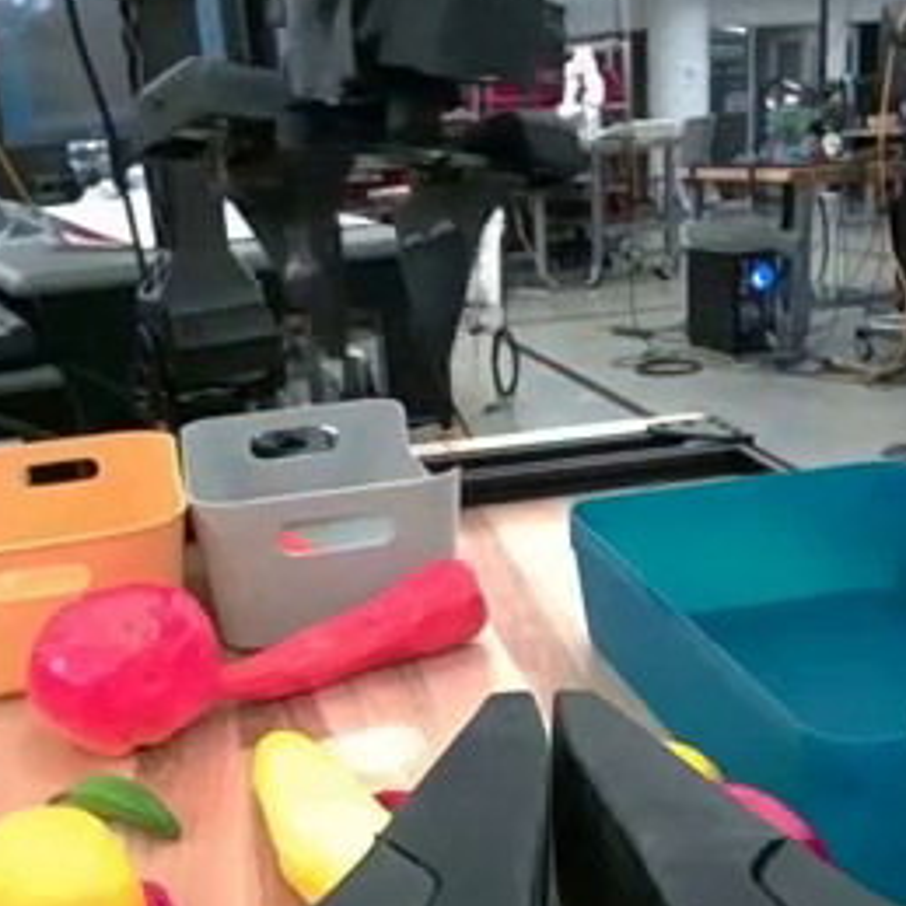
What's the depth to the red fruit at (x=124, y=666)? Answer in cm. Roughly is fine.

47 cm

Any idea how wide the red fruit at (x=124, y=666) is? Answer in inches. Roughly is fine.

3 in

